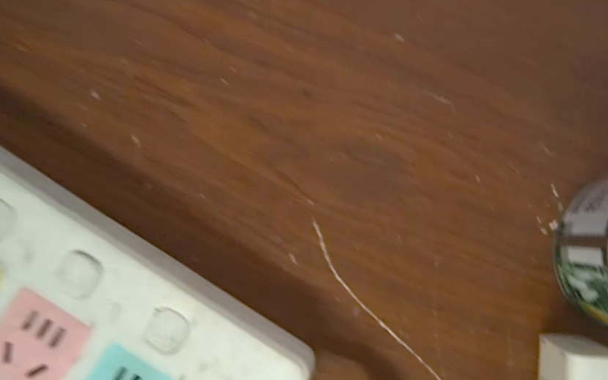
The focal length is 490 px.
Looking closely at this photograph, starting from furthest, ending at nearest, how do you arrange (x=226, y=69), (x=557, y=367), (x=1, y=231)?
(x=226, y=69) → (x=1, y=231) → (x=557, y=367)

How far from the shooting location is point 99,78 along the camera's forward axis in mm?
272

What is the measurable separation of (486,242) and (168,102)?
17.6 cm

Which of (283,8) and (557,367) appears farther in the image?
(283,8)

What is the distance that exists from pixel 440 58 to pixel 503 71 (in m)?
0.036

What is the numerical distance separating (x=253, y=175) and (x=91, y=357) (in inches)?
3.97

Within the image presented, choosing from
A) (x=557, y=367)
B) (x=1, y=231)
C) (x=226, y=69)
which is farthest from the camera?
(x=226, y=69)

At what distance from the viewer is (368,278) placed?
24.7cm

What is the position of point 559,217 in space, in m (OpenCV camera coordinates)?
(0.135, 0.013, 0.238)

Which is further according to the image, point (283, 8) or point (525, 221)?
point (283, 8)

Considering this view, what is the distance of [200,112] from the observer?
0.264 meters

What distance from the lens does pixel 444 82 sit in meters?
0.253

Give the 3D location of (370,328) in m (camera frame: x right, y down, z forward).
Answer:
(0.035, 0.065, 0.245)

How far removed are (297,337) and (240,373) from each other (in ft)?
0.104

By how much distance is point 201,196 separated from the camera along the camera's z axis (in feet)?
0.848

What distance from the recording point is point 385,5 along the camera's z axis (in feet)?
0.856

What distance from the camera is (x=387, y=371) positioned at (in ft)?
0.796

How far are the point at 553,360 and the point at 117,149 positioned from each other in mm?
232

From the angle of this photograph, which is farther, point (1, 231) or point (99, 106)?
point (99, 106)

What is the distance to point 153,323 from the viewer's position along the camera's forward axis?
0.741 feet

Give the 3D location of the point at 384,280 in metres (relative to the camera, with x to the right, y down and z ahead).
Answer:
(0.042, 0.043, 0.246)

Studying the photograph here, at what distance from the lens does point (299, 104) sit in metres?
0.259

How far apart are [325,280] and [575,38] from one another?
0.185 metres
